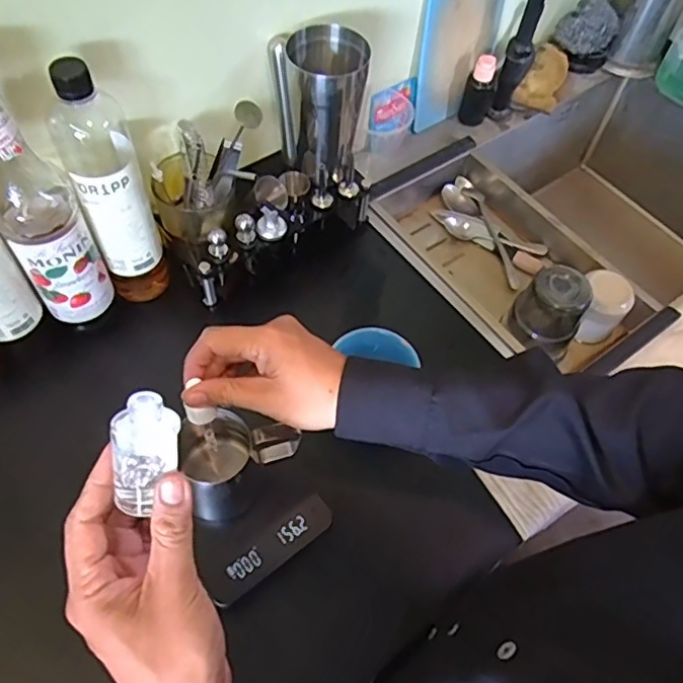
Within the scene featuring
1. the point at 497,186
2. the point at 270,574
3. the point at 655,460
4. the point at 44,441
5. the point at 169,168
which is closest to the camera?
the point at 655,460

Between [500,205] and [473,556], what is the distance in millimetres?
518

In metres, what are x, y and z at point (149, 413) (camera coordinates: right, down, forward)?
(-0.107, 0.040, 0.331)

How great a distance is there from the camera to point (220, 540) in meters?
0.548

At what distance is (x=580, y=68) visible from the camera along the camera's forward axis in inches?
38.32

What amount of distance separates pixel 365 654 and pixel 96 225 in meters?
0.472

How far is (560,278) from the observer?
2.230 ft

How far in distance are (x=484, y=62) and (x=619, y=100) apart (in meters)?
0.339

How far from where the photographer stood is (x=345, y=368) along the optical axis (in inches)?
17.20

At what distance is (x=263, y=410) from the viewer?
440mm

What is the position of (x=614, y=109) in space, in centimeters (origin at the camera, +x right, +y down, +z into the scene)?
(46.8, -39.7, 102.3)

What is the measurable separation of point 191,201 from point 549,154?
739 millimetres

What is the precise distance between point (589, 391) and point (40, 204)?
0.476m

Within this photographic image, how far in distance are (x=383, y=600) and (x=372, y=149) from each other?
1.937 ft

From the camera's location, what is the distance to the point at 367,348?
0.615 meters

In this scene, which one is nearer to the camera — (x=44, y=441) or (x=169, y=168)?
(x=169, y=168)

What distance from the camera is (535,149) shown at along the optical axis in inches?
42.19

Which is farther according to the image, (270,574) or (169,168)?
(169,168)

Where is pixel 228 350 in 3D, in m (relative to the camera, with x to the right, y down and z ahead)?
(-0.081, 0.006, 0.429)

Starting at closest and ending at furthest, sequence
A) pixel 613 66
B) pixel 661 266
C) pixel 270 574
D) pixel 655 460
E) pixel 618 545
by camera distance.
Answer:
pixel 618 545
pixel 655 460
pixel 270 574
pixel 613 66
pixel 661 266

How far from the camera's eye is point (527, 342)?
2.330 ft

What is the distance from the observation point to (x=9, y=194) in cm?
50.8

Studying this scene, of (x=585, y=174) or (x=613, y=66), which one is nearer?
(x=613, y=66)
